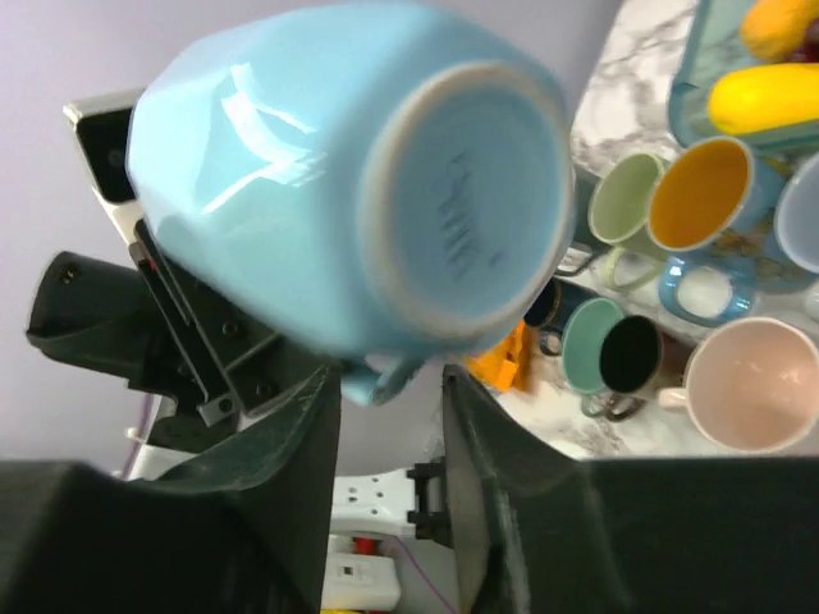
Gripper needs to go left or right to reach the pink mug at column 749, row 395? Easy: right.
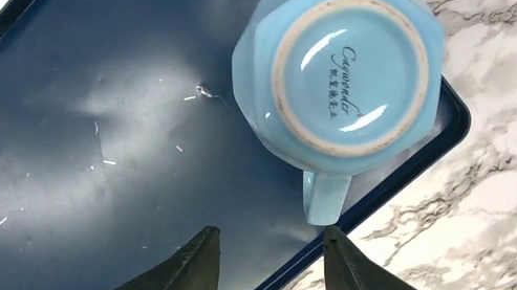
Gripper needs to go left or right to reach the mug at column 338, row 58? Easy: right.
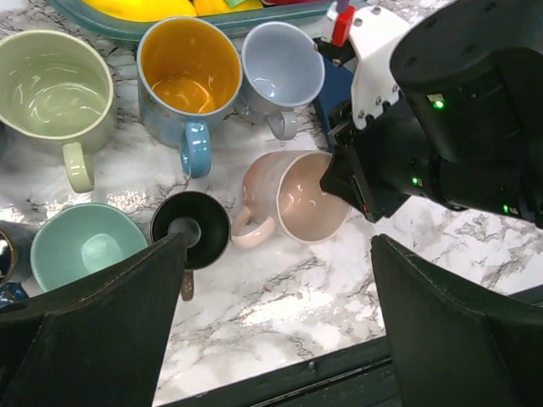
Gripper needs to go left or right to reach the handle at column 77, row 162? Easy: left.
